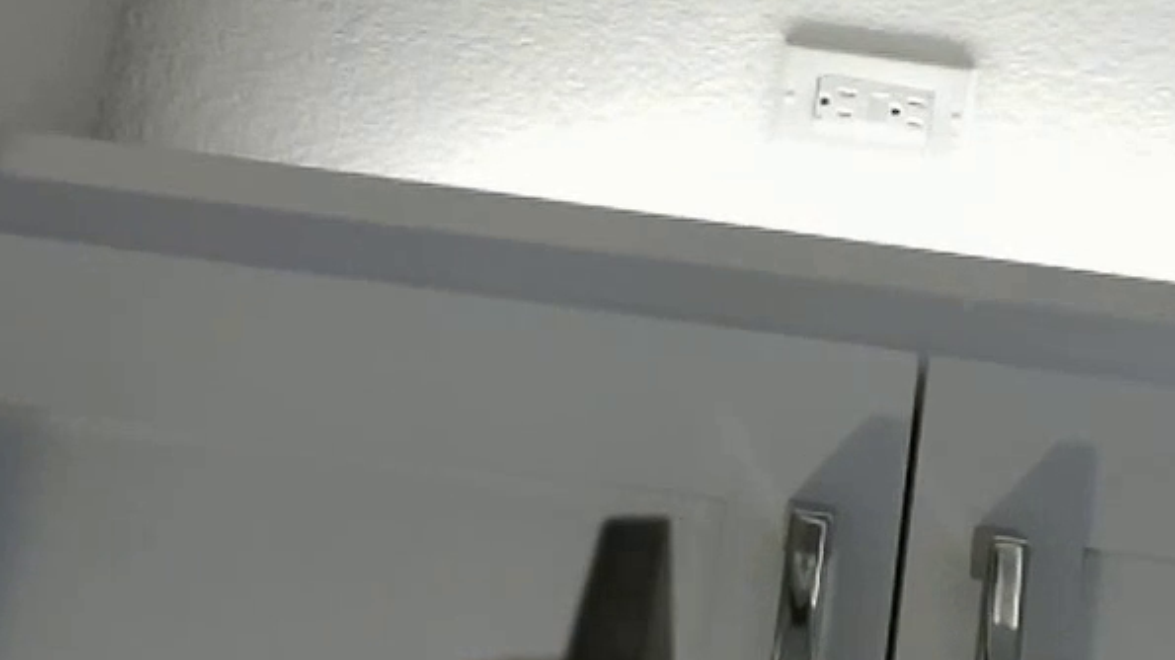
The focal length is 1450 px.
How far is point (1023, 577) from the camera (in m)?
0.460
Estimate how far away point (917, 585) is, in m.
0.464
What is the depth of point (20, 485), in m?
0.470
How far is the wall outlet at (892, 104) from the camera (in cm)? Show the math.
Physical span: about 11.2 cm
Endpoints: (781, 90), (971, 115)
Apparent span = sqrt((971 - 781)^2 + (115 - 90)^2) = 192 px
Depth = focal length * physical span / apparent span = 1450 * 11.2 / 192 = 84.6 cm
